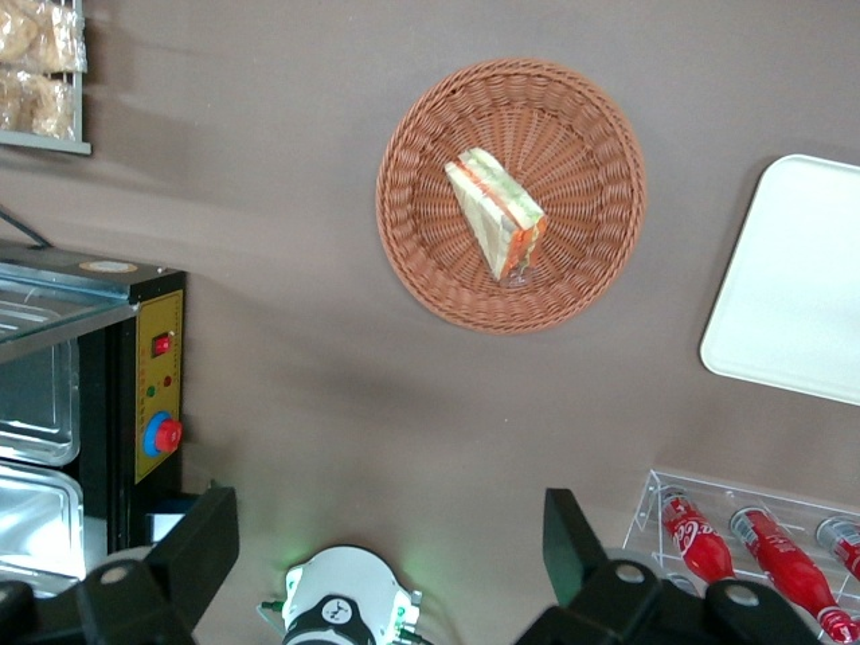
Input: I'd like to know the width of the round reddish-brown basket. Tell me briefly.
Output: Approximately 29.2 cm.
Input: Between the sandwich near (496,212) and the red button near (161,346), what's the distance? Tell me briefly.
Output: Somewhere around 43.7 cm.
